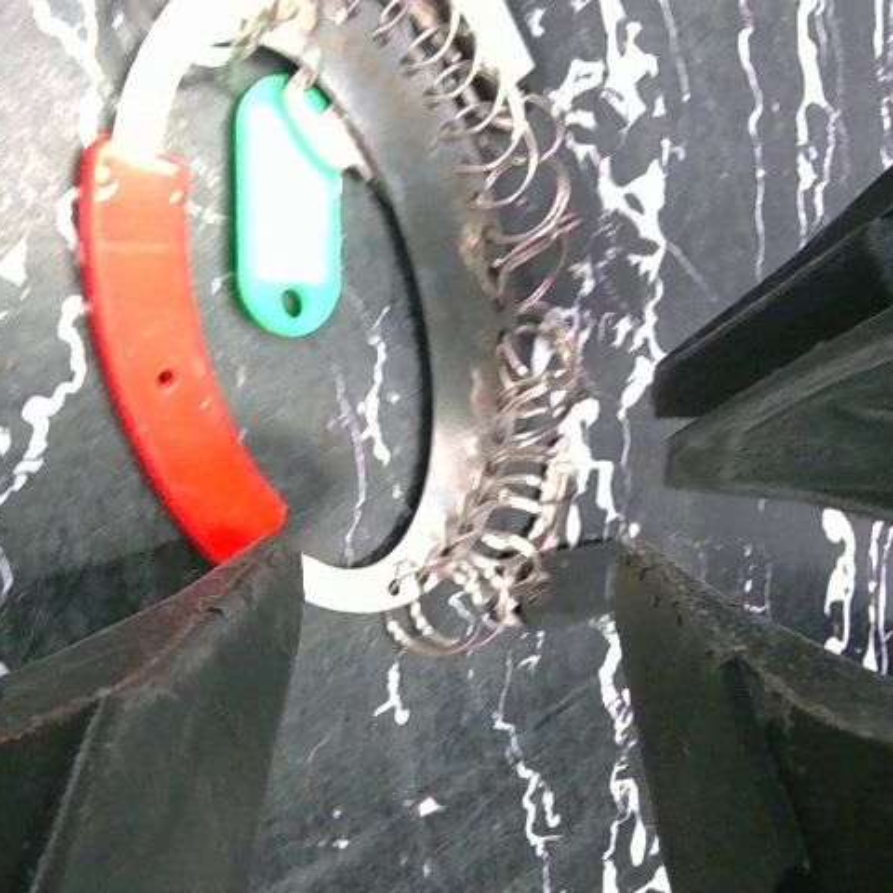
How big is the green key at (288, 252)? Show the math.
True span ≈ 4.3 cm
Endpoints: (288, 110), (288, 335)
Span in the image = 335 - 110 = 225 px
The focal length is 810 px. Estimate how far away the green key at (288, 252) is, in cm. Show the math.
Distance = focal length * true span / span in the image = 810 * 4.3 / 225 = 15.5 cm
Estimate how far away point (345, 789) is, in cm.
18.8
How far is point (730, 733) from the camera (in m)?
0.079
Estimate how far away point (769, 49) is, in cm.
25.5
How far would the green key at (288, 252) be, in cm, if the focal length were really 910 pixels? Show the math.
Distance = focal length * true span / span in the image = 910 * 4.3 / 225 = 17.4 cm
